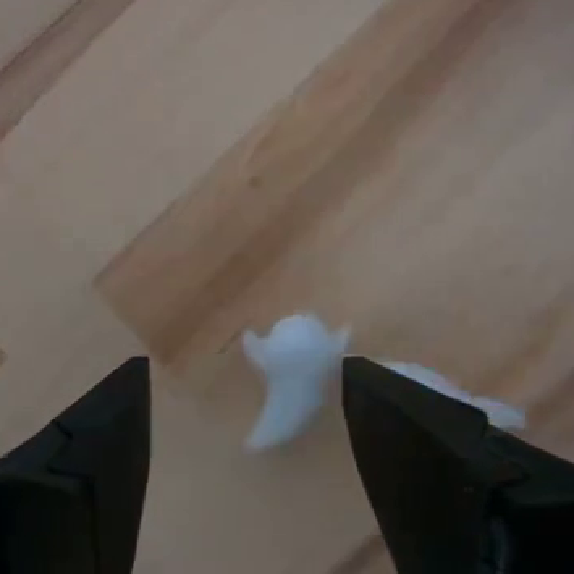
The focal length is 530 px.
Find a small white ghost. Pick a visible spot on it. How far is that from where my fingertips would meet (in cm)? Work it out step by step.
Where the fingertips would meet: at (267, 379), depth ≈ 11.0 cm
Small white ghost: at (296, 356), depth ≈ 13.2 cm
Ahead = object depth - fingertip depth = 13.2 - 11.0 = 2.2 cm
Right of the fingertips ≈ 1.0 cm
Down from the fingertips ≈ -0.2 cm
Total distance = √(ahead² + right² + down²) = √(2.2² + 1.0² + (-0.2)²) = 2.4 cm
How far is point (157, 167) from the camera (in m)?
0.135
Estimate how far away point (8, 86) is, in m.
0.138
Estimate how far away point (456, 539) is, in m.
0.067
